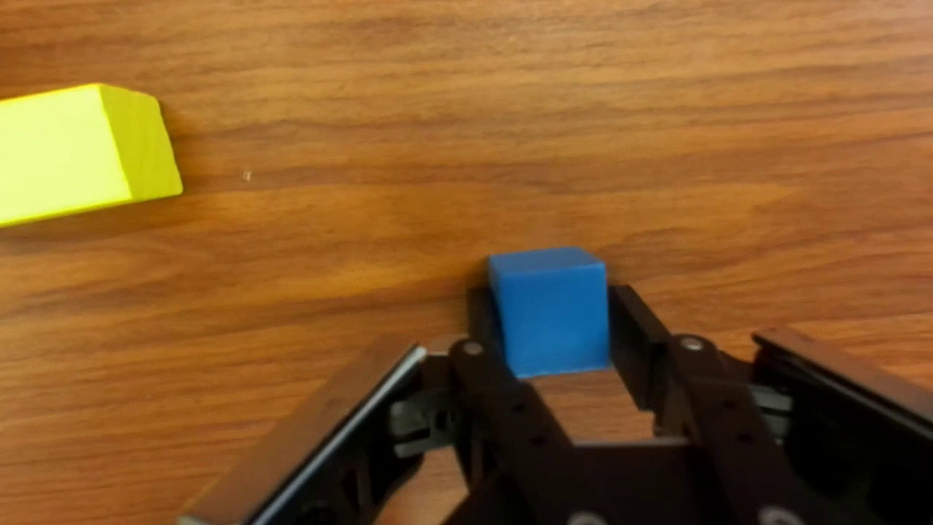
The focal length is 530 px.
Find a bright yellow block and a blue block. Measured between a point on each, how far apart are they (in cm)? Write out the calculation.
Bright yellow block: pixel (65, 157), depth ≈ 12.9 cm
Blue block: pixel (556, 320), depth ≈ 14.5 cm
Offset across the image ≈ 12.8 cm
Depth offset = 14.5 - 12.9 = 1.6 cm
Distance = √(offset across the image² + depth offset²) = √(12.8² + 1.6²) = 12.9 cm
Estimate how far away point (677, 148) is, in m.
0.162
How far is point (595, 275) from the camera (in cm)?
14.4
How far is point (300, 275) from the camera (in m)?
0.166
